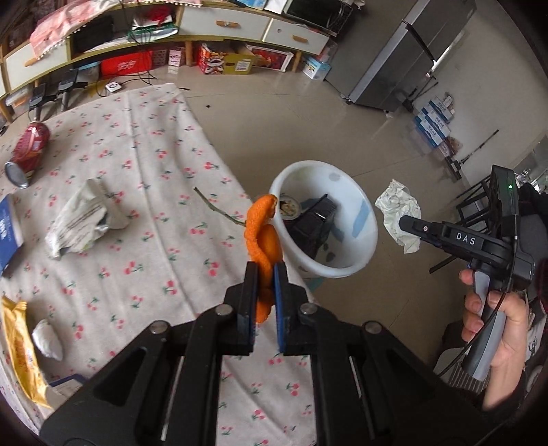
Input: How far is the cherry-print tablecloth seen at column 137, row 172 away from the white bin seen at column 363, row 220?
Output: 13.9 in or so.
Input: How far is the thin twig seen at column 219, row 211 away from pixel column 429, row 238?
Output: 9.3 in or so.
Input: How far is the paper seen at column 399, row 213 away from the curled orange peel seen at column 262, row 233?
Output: 7.5 in or so.
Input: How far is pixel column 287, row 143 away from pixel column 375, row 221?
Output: 23.7 in or so.
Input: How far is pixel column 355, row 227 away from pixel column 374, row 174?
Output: 30.5 in or so.
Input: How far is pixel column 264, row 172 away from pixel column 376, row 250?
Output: 20.7 in or so.
